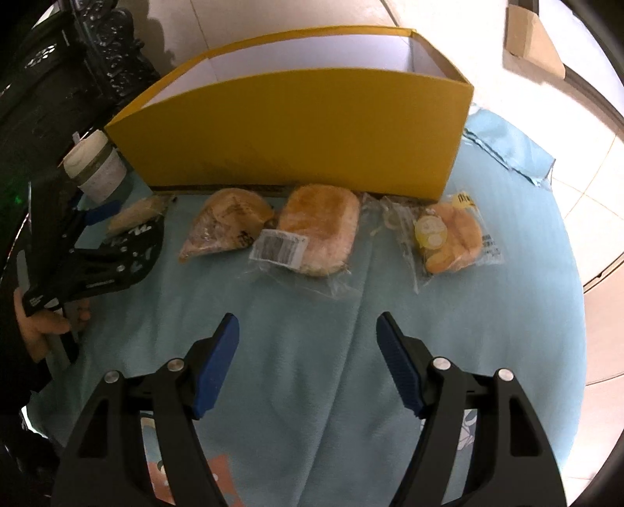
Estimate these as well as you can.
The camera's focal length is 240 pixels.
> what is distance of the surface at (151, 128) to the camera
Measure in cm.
approximately 16 cm
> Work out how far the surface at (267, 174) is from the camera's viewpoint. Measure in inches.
approximately 8 in
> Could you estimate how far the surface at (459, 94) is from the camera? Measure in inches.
approximately 4 in
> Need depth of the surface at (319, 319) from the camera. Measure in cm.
approximately 16 cm
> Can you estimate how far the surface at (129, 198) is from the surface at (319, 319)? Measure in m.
approximately 0.33 m
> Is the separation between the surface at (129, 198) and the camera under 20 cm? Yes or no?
no
